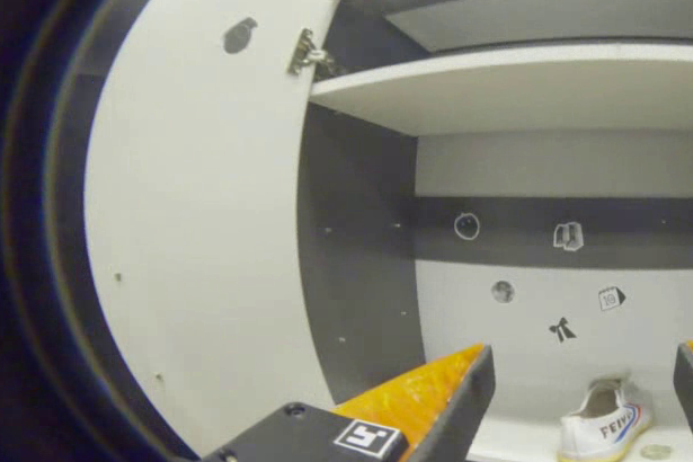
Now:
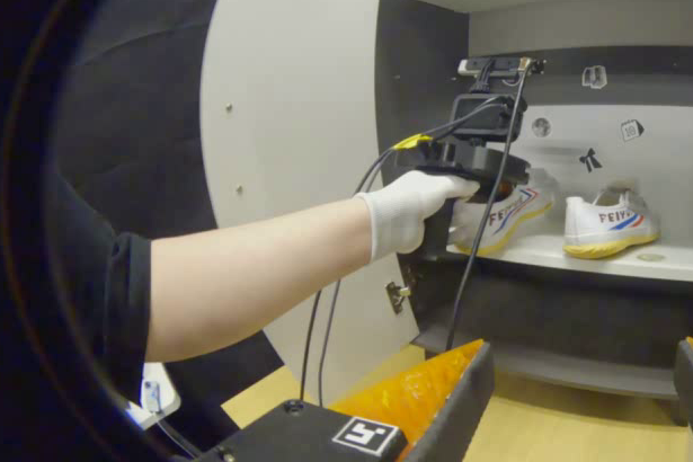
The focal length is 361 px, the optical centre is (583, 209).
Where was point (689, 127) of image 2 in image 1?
[676, 294]
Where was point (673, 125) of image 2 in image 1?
[658, 292]
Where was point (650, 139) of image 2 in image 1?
[632, 308]
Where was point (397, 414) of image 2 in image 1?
on the gripper
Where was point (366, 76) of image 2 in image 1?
[286, 231]
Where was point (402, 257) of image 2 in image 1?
hidden
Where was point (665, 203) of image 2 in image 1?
[648, 374]
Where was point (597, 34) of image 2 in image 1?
[575, 180]
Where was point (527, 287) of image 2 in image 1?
hidden
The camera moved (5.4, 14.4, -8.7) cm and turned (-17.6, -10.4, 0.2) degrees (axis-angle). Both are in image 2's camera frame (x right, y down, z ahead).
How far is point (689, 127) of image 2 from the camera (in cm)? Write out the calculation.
Match in image 1: (676, 294)
Lens distortion: too large to triangulate
Depth by eye ≈ 58.3 cm
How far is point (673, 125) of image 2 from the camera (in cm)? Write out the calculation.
Match in image 1: (658, 292)
Lens distortion: too large to triangulate
Depth by eye ≈ 58.9 cm
